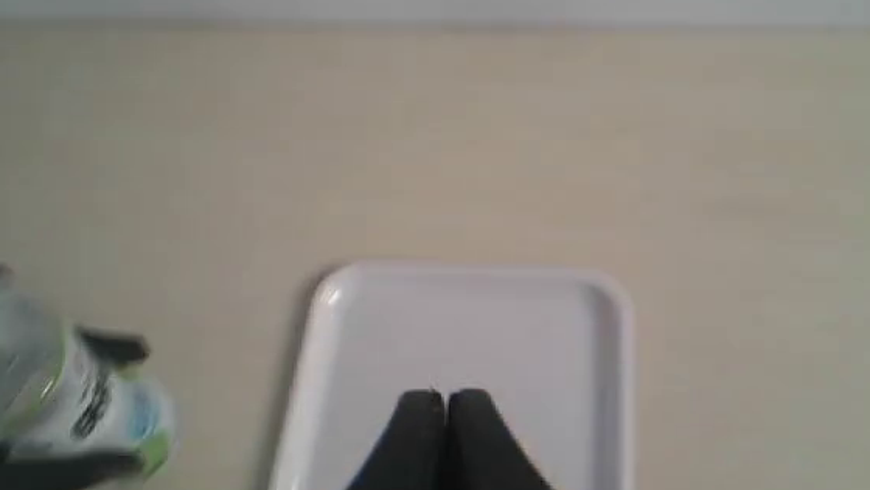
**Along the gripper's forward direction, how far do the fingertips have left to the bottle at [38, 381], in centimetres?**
It's 20.1cm.

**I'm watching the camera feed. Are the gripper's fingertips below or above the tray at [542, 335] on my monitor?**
In the image, the gripper's fingertips are below the tray at [542, 335].

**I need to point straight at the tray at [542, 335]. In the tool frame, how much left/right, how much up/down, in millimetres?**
You'd move 62mm to the right and 136mm down.

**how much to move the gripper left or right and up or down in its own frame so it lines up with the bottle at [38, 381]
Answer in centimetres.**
Shift 17.8cm to the left and 10.8cm down.

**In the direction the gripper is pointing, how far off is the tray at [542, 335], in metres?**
0.294m in the pointing direction.

